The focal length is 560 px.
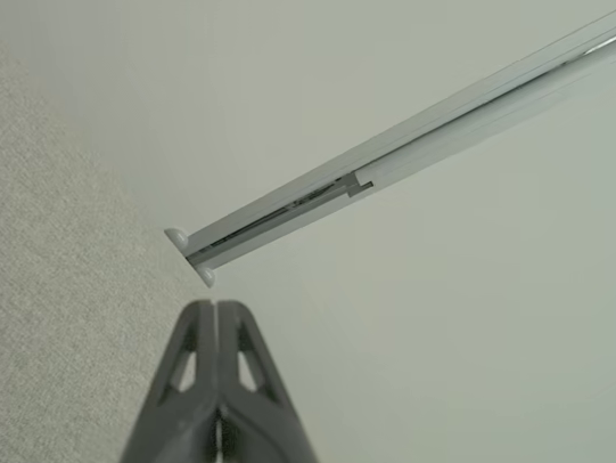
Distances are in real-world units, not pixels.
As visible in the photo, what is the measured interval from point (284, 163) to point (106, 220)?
0.428 meters

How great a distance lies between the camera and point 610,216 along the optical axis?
0.829m

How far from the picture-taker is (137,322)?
1.044 ft

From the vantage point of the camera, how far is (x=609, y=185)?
80.6cm

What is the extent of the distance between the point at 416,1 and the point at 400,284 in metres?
0.389

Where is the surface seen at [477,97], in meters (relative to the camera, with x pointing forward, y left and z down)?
(0.738, -0.209, -0.164)

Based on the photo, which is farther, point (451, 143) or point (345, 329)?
point (345, 329)

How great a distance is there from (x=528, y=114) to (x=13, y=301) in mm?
681

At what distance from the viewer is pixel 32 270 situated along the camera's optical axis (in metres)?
0.253

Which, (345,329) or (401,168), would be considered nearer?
(401,168)

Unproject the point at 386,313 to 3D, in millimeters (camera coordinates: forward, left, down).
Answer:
(886, -124, 128)

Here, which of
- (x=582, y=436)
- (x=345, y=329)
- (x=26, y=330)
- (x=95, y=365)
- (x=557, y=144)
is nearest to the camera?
(x=26, y=330)

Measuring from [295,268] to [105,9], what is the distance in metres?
0.429

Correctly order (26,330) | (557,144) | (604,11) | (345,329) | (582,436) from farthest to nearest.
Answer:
(582,436), (345,329), (557,144), (604,11), (26,330)

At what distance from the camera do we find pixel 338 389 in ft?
3.146

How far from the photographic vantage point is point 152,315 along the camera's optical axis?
34.2 cm

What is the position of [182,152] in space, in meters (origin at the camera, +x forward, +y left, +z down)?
(0.740, 0.165, -0.106)

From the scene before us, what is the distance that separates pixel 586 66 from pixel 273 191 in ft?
1.335

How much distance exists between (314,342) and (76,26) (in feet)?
1.882

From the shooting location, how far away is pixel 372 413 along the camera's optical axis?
3.261ft

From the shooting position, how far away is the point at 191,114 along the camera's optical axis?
717 millimetres

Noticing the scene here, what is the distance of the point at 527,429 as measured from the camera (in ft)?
3.392
